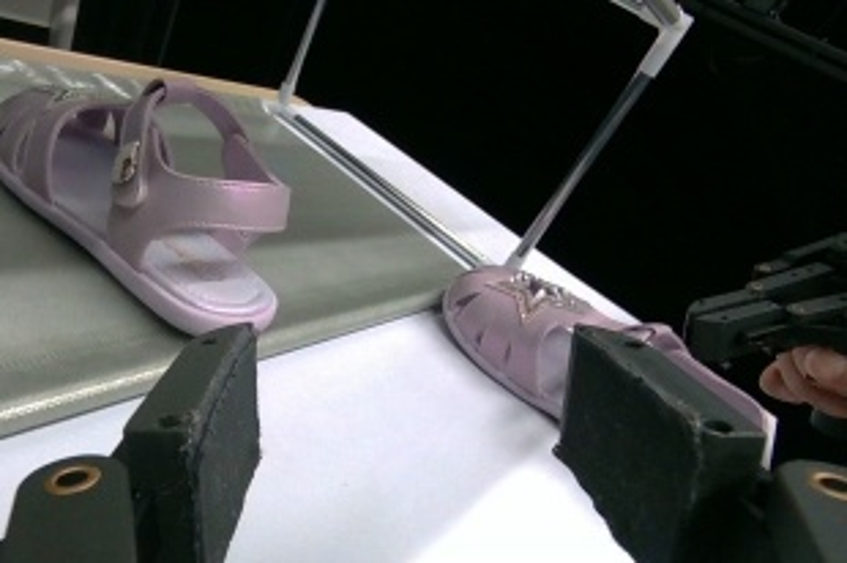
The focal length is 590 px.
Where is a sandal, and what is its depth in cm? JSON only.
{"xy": [170, 225], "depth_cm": 20.9}
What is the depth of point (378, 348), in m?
0.291
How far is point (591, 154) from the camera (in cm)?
37.7
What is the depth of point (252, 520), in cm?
18.1
